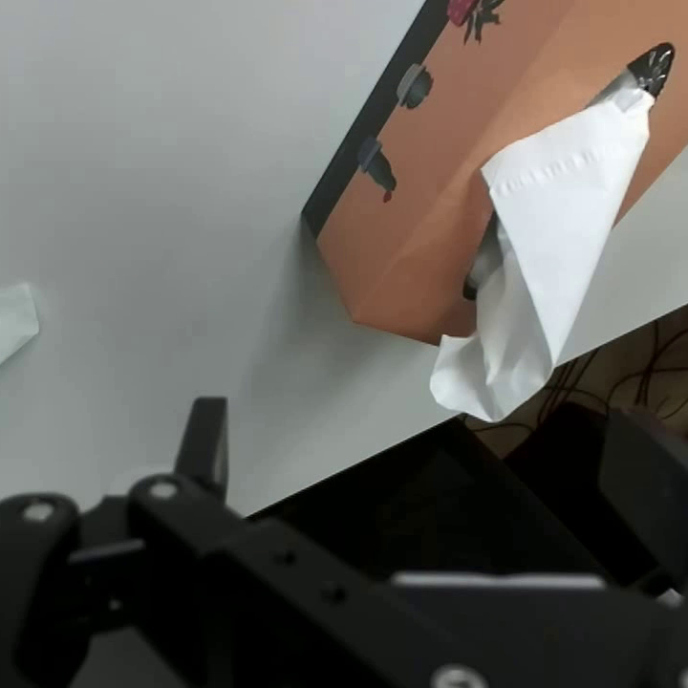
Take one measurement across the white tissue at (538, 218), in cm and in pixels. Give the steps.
Real size ≈ 14.9 cm
Edge pixels: (461, 412), (581, 112)
Size in pixels = √((581 - 461)² + (412 - 112)²) = 323 px
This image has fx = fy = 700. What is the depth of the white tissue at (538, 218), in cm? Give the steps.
Distance = focal length · real size / size in pixels = 700 · 14.9 / 323 = 32.3 cm
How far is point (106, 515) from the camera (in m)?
0.117
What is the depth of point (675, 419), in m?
2.085
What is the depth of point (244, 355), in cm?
56.8
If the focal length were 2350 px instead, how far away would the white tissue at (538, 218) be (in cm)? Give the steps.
Distance = focal length · real size / size in pixels = 2350 · 14.9 / 323 = 108.4 cm
